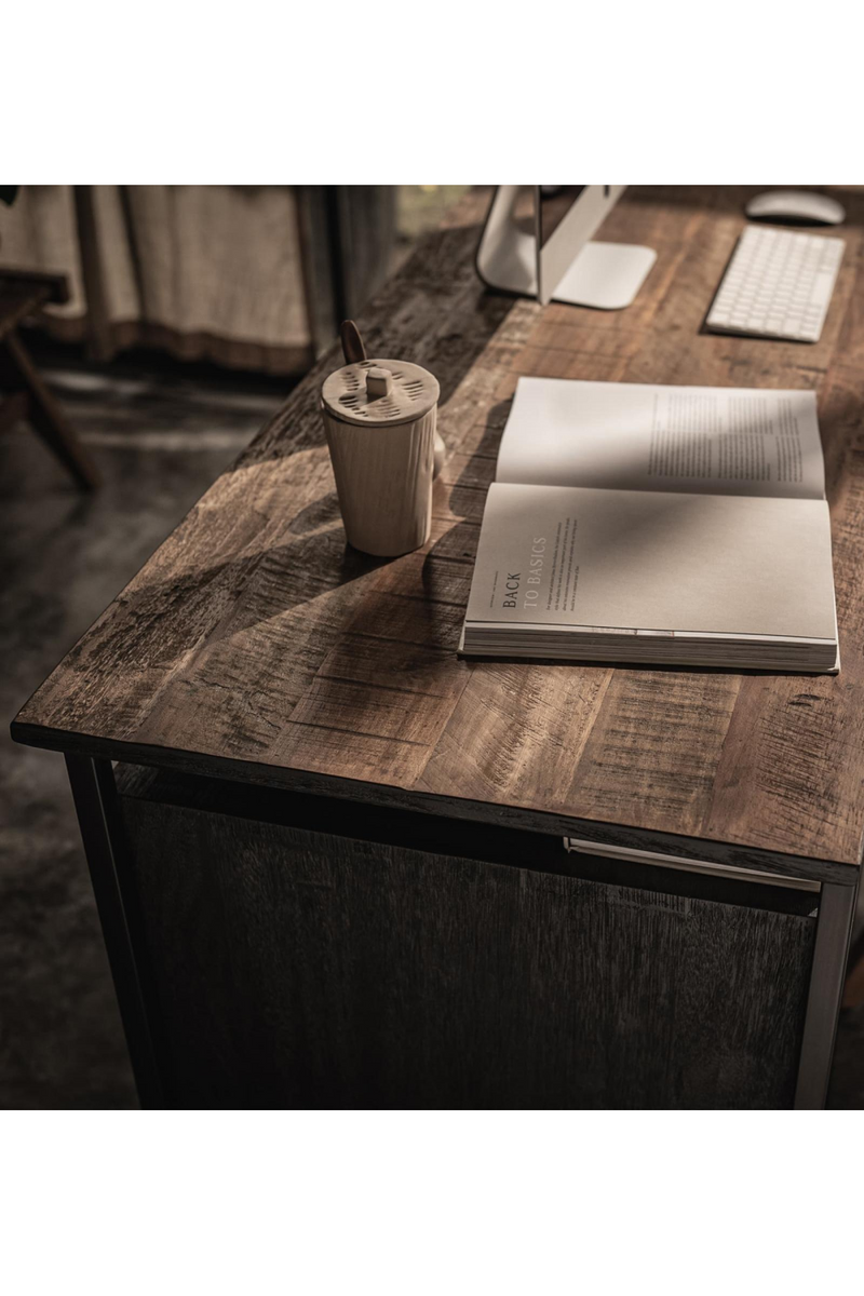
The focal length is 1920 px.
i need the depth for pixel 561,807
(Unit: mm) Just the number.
1376
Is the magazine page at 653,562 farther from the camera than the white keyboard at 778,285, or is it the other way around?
white keyboard
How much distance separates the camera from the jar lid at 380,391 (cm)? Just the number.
152.1
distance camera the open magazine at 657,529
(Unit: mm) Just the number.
1574
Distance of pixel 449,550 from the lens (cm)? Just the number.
160.1
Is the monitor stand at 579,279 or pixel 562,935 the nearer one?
pixel 562,935
